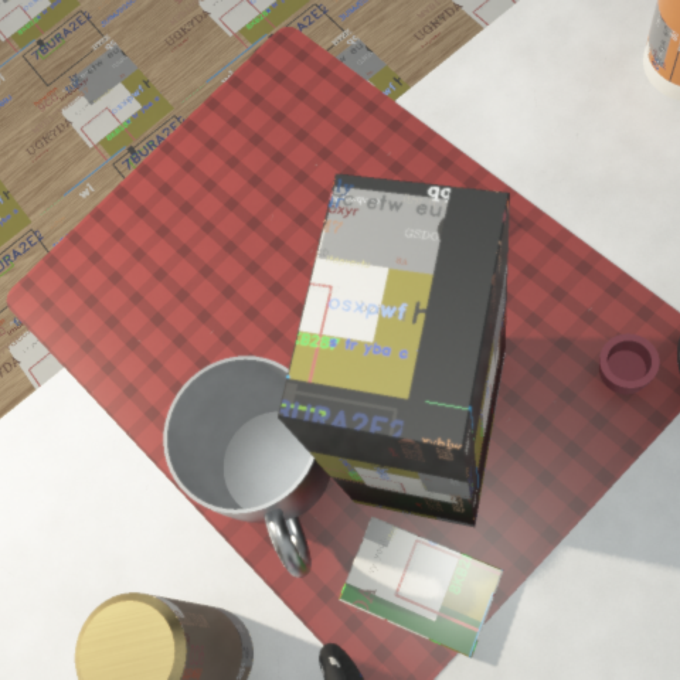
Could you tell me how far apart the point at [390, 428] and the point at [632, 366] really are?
About 0.253 meters
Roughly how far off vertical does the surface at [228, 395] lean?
About 5 degrees
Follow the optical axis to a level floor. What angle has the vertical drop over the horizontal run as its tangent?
About 69 degrees
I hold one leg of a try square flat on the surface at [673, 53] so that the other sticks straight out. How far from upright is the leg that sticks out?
About 90 degrees
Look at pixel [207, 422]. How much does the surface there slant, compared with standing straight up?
About 5 degrees
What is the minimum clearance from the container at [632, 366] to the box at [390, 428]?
About 0.052 meters
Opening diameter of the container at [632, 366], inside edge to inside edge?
About 0.024 meters
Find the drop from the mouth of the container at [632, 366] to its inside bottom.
About 0.015 meters
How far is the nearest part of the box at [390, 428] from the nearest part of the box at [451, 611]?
About 0.006 meters
